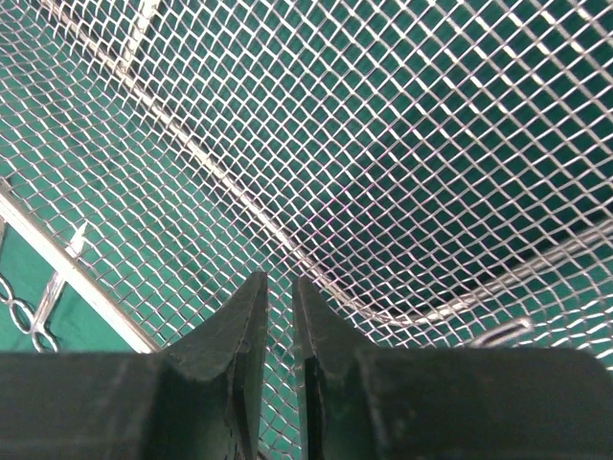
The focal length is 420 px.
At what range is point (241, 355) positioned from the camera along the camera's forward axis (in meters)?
0.079

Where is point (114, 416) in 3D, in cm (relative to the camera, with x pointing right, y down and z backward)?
(-1.5, 1.4, -3.1)

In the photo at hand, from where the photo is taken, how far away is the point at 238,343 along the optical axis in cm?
8.4

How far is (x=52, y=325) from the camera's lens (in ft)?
0.946

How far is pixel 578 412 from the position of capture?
0.032m

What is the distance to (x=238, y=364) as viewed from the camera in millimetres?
73

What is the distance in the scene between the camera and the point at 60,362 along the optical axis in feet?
0.109

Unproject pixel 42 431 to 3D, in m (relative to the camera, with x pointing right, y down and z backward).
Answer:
(-0.020, 0.015, -0.029)

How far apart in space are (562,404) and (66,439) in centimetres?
3.8

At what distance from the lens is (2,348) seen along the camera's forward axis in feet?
1.153

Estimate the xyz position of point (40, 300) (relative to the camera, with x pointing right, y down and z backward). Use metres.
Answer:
(-0.188, 0.050, -0.281)

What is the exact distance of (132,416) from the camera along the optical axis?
1.25 inches

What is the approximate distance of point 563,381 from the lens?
0.034 m

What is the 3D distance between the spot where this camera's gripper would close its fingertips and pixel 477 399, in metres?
0.119

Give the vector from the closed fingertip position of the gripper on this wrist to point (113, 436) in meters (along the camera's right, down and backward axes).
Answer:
(-0.004, -0.004, 0.119)
